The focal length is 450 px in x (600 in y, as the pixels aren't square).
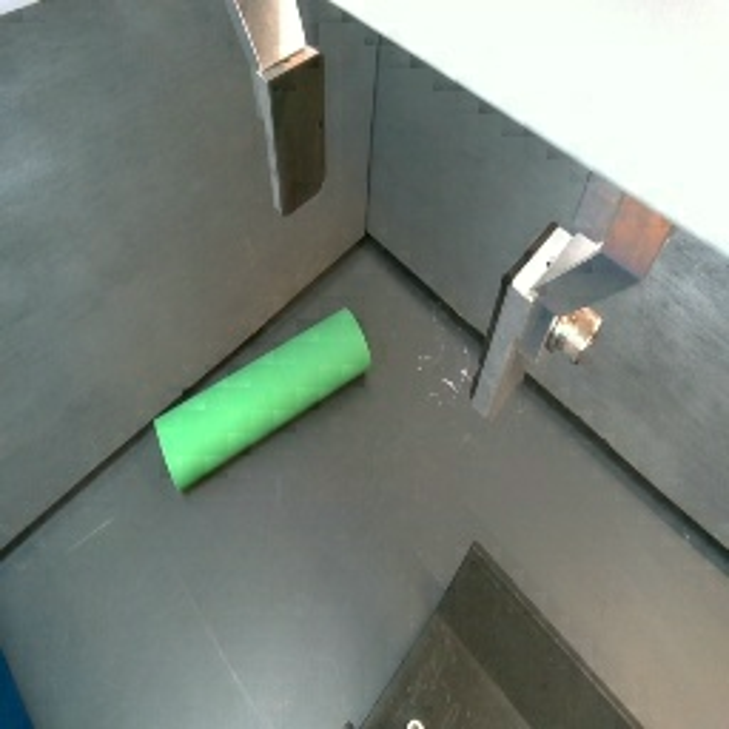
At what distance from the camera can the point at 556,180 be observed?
33.1 centimetres

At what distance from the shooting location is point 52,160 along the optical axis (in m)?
0.286

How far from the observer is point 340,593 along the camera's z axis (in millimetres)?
274

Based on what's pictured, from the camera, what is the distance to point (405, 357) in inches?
14.04

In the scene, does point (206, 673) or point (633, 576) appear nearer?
point (206, 673)

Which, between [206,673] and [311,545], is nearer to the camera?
[206,673]

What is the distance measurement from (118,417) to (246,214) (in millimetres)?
148

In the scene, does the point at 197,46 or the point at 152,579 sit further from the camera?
the point at 197,46

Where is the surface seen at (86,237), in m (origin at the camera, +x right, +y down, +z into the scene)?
(-0.181, -0.066, 0.298)

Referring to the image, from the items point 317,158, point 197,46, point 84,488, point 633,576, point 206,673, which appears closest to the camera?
point 317,158

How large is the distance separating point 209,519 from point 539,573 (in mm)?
214

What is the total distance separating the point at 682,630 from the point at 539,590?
8.2cm

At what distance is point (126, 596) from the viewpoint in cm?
27.2

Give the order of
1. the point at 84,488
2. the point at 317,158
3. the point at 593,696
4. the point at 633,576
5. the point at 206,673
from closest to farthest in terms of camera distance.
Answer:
1. the point at 317,158
2. the point at 593,696
3. the point at 206,673
4. the point at 633,576
5. the point at 84,488

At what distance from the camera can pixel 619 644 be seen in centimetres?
25.9

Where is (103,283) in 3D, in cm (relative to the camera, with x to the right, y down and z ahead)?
(-17.3, -4.3, 30.4)

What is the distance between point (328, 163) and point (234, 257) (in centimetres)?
10.6

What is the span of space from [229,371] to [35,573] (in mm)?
158

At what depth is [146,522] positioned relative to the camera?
29.4 centimetres

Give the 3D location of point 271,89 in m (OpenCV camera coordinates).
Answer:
(-0.024, -0.060, 0.127)

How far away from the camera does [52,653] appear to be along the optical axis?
0.847ft

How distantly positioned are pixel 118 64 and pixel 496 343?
310mm

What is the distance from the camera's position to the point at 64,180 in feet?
0.950
